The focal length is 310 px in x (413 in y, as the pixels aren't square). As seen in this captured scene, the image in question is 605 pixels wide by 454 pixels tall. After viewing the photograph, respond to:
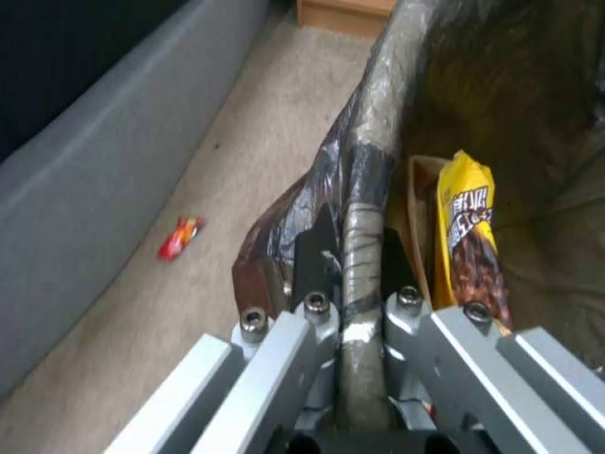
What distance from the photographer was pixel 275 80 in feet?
2.403

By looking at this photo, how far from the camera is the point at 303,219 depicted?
14.1cm

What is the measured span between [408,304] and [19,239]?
411mm

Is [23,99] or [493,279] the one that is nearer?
[493,279]

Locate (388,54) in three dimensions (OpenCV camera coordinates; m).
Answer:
(0.029, -0.044, 0.103)

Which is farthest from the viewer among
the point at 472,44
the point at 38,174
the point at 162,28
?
the point at 162,28

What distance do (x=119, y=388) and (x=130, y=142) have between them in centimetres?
25.0

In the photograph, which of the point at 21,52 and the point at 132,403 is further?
the point at 132,403

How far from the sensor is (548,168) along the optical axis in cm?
21.2

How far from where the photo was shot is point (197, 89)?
1.841 ft

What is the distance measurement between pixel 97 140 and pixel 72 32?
0.324ft

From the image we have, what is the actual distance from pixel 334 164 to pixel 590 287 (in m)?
0.204

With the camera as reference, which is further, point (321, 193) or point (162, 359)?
point (162, 359)

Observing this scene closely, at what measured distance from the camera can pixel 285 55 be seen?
0.786 m

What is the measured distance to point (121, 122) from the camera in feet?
1.338

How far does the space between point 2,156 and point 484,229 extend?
0.453 m

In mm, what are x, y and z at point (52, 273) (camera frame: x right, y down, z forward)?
(-308, 42, 372)

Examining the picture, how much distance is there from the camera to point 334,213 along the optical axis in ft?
0.406

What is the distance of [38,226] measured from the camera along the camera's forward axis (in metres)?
0.340

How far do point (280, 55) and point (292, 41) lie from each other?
2.54 inches

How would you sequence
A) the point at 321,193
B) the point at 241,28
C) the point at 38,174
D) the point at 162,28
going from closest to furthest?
the point at 321,193
the point at 38,174
the point at 162,28
the point at 241,28

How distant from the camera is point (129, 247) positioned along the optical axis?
1.567ft

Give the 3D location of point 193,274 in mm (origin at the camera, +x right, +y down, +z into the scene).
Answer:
(-170, 54, 476)
